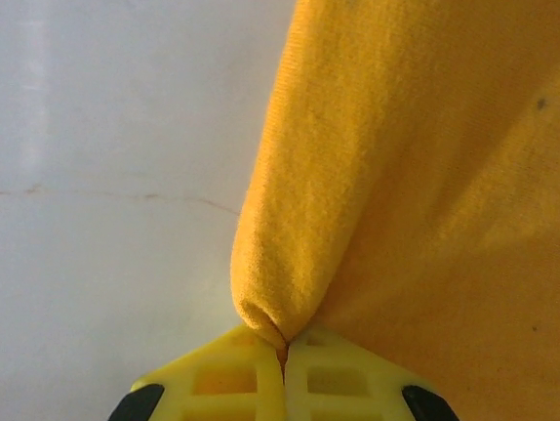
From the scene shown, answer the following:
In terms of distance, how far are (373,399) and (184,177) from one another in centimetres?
5.6

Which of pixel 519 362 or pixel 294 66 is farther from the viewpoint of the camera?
pixel 519 362

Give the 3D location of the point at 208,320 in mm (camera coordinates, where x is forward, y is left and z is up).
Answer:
(96, 18, -28)

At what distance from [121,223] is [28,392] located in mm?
56

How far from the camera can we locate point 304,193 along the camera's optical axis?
0.075 metres

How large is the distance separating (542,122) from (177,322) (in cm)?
9.4

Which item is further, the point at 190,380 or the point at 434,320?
the point at 434,320

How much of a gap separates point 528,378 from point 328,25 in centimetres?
9.9

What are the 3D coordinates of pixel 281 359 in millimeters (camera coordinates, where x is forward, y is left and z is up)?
(74, 0, -29)

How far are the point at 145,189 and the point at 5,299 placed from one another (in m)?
0.045

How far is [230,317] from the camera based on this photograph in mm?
96

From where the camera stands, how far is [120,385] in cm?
10.1

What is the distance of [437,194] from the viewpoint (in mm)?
81

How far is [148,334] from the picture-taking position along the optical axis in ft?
0.316

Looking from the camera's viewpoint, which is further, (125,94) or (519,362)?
(519,362)

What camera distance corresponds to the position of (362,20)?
6.8 cm

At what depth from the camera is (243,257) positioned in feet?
0.259

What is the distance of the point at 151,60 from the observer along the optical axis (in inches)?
2.92

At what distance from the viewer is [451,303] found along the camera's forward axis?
9.0cm

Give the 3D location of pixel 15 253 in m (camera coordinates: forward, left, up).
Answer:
(0.086, 0.060, -0.010)
